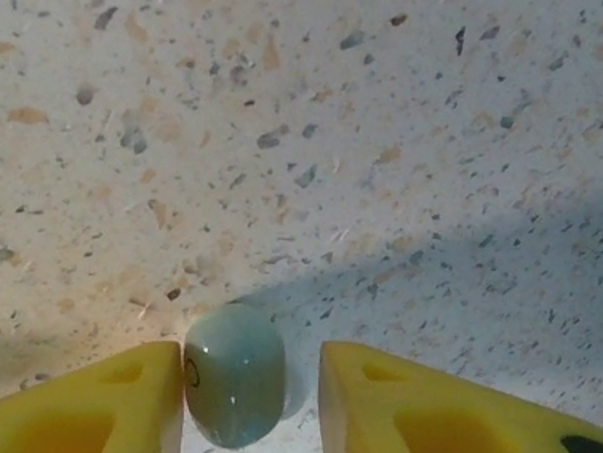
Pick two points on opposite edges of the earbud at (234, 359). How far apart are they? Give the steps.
Actual size: about 2.2 cm
Endpoints: (234, 303), (234, 448)
Size in the image = 448 - 303 = 145 px
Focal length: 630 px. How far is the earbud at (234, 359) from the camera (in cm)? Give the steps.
Distance from the camera = focal length * actual size / size in the image = 630 * 2.2 / 145 = 9.6 cm
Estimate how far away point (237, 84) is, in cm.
7.7
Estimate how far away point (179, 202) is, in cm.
8.3
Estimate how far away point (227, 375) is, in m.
0.089
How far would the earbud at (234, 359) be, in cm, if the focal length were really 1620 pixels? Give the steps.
Distance from the camera = focal length * actual size / size in the image = 1620 * 2.2 / 145 = 24.6 cm
